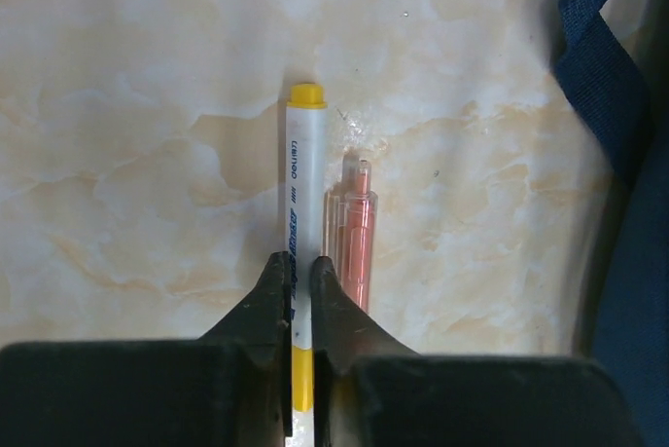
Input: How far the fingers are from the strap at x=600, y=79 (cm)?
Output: 13.3cm away.
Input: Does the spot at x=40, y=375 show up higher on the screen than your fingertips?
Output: No.
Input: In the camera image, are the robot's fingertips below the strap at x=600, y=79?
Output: Yes.
